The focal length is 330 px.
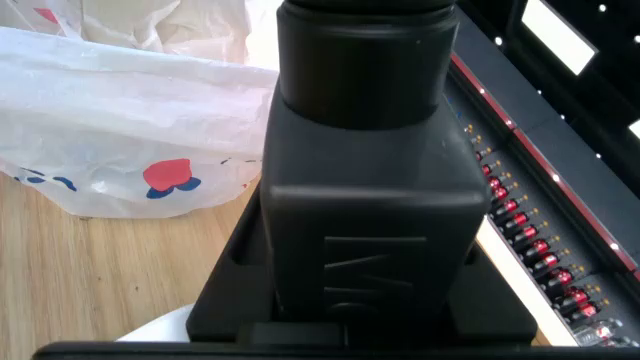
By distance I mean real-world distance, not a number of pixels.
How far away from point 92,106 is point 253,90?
0.212 ft

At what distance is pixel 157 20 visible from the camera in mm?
273

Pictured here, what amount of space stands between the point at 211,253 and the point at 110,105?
118mm

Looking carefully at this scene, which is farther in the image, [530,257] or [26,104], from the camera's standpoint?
[530,257]

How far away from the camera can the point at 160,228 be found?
175mm

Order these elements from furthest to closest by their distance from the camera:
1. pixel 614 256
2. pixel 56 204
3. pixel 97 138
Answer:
pixel 614 256, pixel 56 204, pixel 97 138

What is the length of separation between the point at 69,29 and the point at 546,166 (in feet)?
8.111

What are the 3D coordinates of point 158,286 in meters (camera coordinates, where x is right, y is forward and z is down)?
(-0.075, 0.153, 0.049)

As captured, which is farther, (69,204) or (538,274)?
(538,274)

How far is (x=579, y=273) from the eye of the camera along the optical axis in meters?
1.898

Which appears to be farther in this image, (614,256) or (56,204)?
(614,256)

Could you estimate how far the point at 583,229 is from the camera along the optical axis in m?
1.940

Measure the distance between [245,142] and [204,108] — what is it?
0.027m

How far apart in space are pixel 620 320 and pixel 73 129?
2.522m

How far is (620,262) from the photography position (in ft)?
5.920

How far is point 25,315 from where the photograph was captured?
0.344 feet

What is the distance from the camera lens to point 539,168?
2094mm

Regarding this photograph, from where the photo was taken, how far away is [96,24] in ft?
0.737

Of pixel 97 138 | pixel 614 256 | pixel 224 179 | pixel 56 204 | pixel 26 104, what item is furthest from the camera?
pixel 614 256

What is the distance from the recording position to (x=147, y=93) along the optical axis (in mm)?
111

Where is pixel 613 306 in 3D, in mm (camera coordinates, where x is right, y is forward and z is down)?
(1647, 1789, 693)

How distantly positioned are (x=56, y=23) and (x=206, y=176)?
13.5 cm

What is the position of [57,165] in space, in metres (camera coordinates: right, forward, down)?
(-0.094, 0.116, -0.006)
